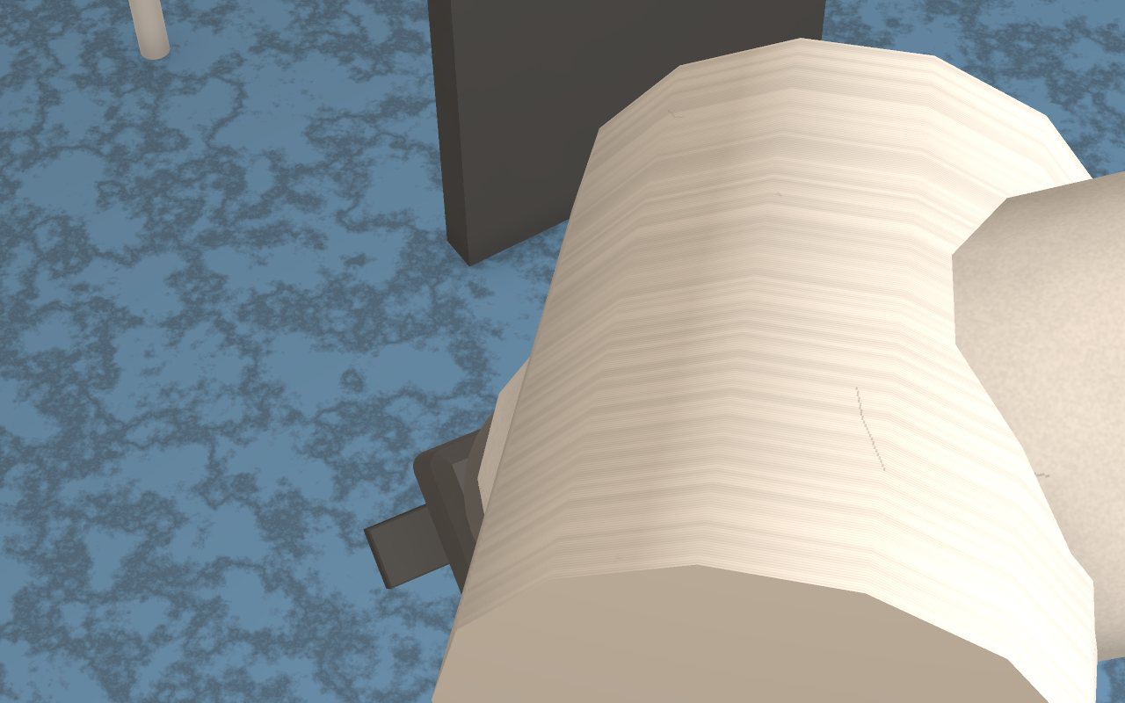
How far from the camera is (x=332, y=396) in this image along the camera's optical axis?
5.213ft

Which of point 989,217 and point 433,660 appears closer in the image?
point 989,217

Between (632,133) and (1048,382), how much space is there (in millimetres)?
95

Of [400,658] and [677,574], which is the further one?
[400,658]

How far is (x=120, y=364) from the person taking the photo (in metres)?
1.614

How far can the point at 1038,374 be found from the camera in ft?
0.987

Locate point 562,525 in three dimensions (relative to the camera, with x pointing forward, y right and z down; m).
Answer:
(0.290, 0.000, 0.026)

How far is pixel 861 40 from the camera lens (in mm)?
1864

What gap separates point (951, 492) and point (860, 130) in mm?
72

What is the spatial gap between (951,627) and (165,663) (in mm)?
1219

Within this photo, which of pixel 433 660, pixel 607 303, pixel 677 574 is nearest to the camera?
pixel 677 574

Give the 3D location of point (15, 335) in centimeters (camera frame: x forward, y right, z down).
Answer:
(163.6, -45.7, -1.4)

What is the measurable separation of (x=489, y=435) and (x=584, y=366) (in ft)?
0.293

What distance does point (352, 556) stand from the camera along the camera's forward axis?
1.487 m

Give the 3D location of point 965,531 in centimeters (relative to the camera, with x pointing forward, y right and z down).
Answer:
(28.5, 5.9, 2.6)

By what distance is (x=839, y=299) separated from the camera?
0.305 m

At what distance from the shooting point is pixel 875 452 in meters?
0.286

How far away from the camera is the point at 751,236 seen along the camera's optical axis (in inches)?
12.41

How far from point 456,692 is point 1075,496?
10.2cm

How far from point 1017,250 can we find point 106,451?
4.331ft

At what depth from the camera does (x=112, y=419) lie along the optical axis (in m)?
1.576

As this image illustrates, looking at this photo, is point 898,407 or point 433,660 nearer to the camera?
point 898,407

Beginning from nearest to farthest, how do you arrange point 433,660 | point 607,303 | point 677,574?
point 677,574
point 607,303
point 433,660
